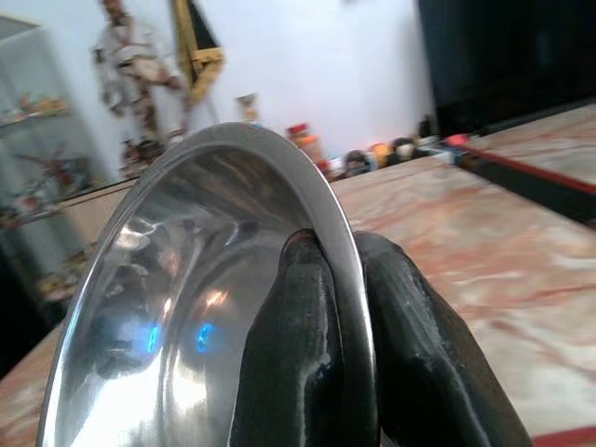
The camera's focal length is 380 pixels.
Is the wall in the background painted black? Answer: No, the wall in the background is a pale colour.
Camera-wise, the plate at 176,307 or the spot at pixel 399,426, which is closer? Answer: the spot at pixel 399,426
Which one is more distant from the lens: the spot at pixel 586,335 or the spot at pixel 175,321? Answer: The spot at pixel 586,335 is deeper.
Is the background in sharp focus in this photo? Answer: The background is blurred and out of focus.
Taking depth into account, what's the distance between the plate at 176,307 and the spot at pixel 279,276? Answer: Just about 12.2 cm.
How far from the spot at pixel 399,426 is the spot at pixel 175,321? Answer: Somewhere around 13.7 cm.
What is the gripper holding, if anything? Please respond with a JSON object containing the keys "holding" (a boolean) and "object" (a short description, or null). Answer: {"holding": true, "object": "shiny metal dish"}
